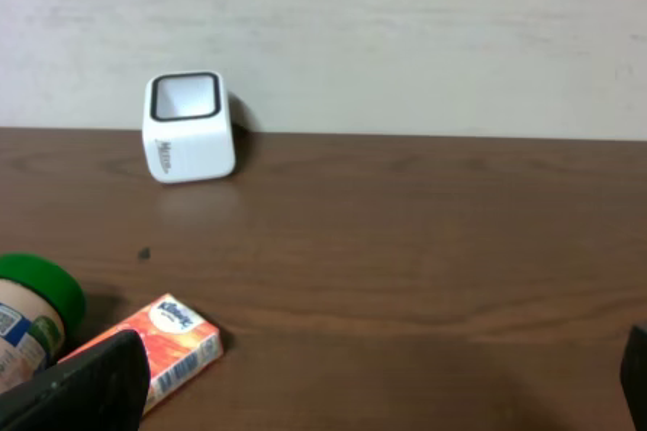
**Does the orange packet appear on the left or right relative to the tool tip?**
Left

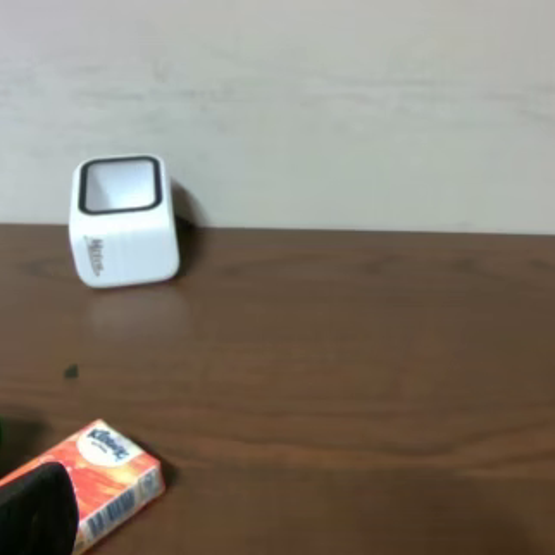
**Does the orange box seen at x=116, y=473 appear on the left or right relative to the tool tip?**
Left

